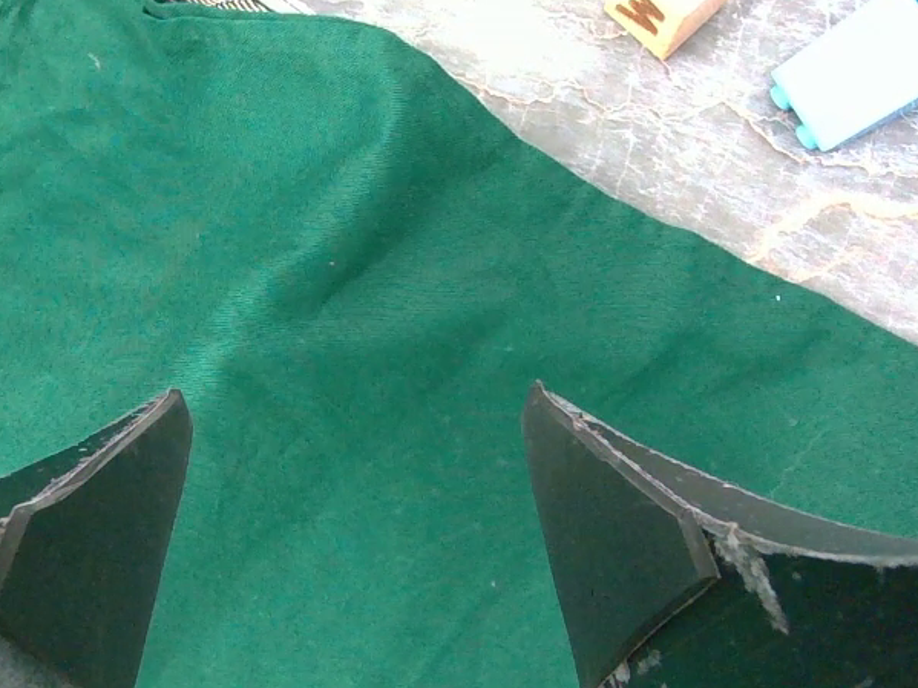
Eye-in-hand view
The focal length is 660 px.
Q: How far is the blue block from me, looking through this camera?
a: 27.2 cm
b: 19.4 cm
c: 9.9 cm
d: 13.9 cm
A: b
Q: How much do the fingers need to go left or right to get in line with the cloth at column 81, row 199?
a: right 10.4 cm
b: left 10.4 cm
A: b
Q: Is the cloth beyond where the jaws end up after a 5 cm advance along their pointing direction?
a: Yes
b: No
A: a
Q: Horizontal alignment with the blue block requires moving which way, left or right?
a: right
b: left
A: a
